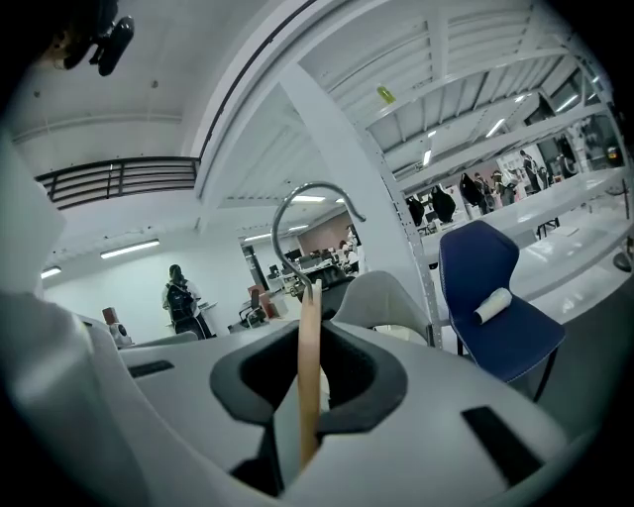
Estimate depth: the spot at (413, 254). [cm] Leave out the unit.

71.0

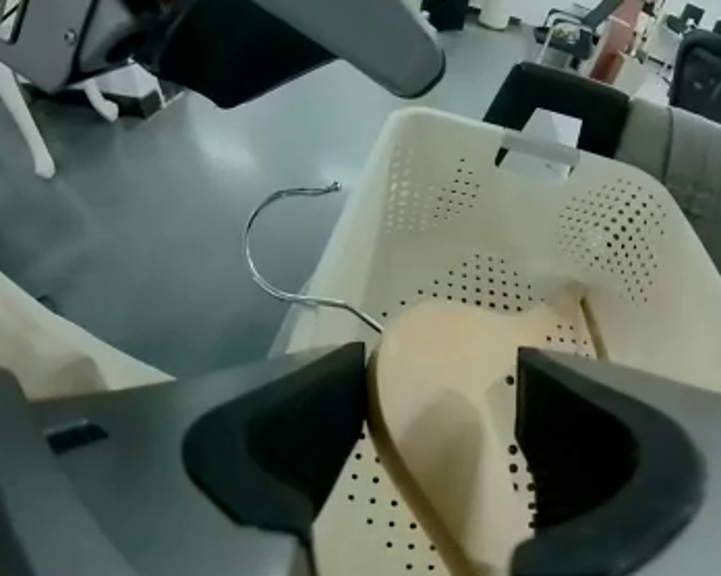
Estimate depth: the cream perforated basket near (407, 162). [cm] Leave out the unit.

23.5

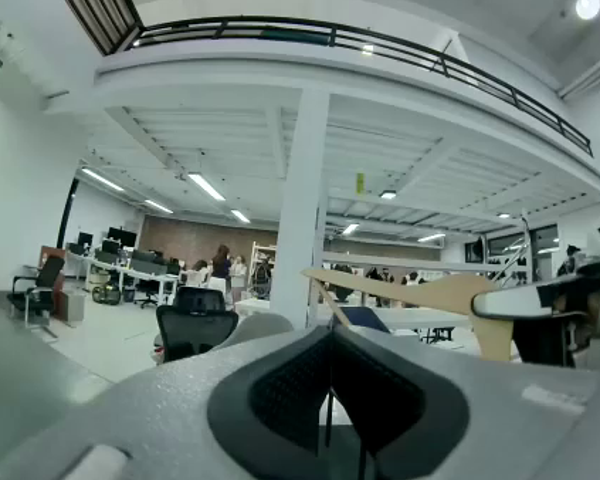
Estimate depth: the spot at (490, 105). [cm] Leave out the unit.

132.9

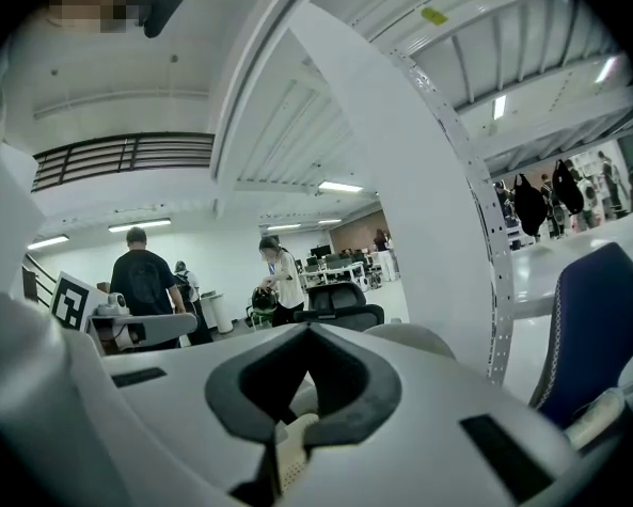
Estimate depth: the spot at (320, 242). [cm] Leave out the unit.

595.9

